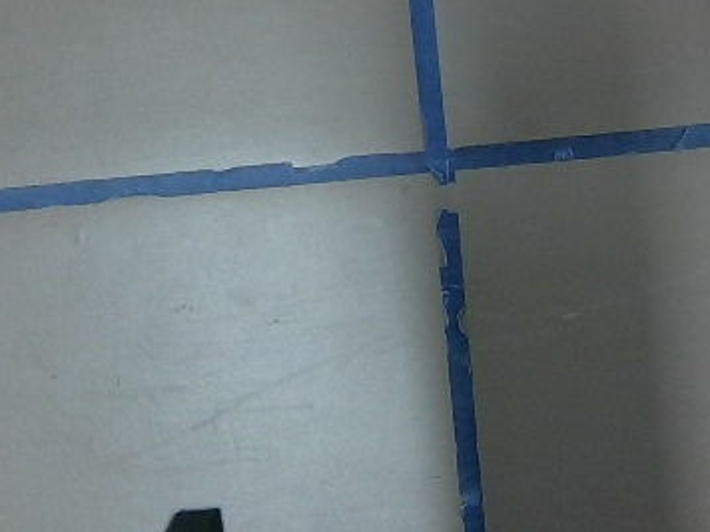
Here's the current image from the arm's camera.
**Question:** Measure the point at (537,279) to the point at (22,501), straight line. [inches]
**Answer:** My estimate is 10.1 inches.

**Question:** Does the gap between the lens and the point at (310,242) exceed 39 inches? Yes or no?
**Answer:** no

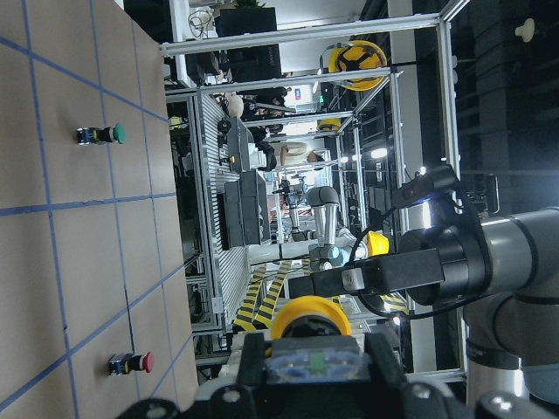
**Question:** Measure the point at (112,384) to the point at (45,173), straight line. [inches]
**Answer:** My estimate is 17.1 inches.

**Question:** Does the gap between the lens and the point at (446,138) exceed 40 inches? Yes or no?
**Answer:** yes

